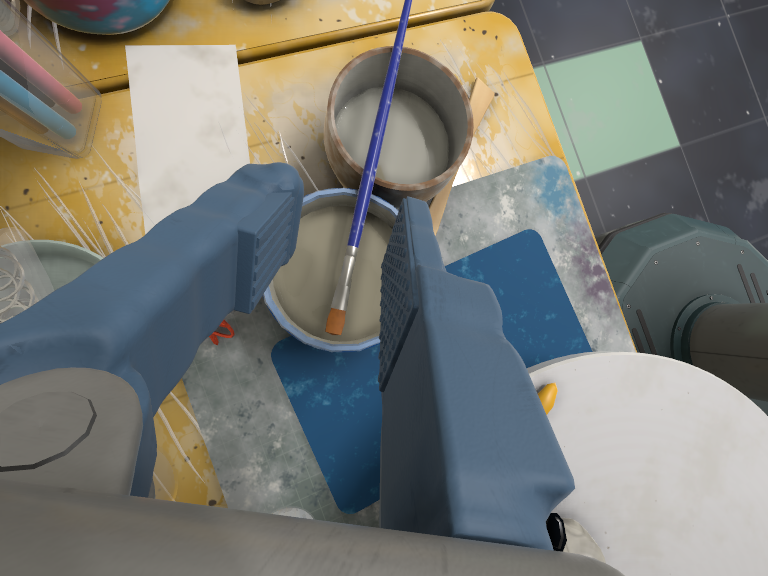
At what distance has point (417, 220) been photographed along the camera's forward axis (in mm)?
117

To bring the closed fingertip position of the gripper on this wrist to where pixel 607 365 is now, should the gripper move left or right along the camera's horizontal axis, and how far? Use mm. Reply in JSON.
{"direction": "right", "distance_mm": 115}

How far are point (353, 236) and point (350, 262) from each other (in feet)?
0.043

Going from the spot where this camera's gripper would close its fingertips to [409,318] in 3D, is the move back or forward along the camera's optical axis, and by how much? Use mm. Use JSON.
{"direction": "back", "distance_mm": 61}

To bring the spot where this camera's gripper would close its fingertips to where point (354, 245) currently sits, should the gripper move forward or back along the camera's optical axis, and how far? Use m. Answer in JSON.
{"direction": "forward", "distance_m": 0.036}

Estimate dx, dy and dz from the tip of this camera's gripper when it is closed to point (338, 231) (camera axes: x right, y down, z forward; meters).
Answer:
(-0.028, -0.010, 0.059)

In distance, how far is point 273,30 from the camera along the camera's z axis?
242 millimetres

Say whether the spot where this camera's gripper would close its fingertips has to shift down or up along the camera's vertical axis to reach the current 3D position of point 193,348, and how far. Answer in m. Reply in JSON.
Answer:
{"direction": "down", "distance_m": 0.036}

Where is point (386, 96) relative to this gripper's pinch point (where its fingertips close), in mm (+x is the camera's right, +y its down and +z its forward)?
(-1, -78, 44)

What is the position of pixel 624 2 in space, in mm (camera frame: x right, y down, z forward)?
(626, -743, 934)

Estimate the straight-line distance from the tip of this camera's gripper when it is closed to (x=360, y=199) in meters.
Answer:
0.046

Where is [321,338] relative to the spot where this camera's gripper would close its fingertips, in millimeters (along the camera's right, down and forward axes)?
(-36, 50, 52)

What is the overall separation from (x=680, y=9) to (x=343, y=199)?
4.340 feet

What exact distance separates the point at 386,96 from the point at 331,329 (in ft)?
0.406

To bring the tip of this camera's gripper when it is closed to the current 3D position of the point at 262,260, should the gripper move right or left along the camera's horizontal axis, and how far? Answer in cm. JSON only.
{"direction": "left", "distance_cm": 3.7}

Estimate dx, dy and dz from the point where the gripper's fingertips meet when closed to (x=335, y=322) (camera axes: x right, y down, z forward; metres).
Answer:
(-0.026, 0.039, 0.032)

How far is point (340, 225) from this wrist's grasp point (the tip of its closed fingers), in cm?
6.7

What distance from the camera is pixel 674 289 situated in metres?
0.659

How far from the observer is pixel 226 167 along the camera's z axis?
0.754 ft

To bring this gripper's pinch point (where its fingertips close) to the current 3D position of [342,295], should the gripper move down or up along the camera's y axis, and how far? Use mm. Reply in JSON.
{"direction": "down", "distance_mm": 26}
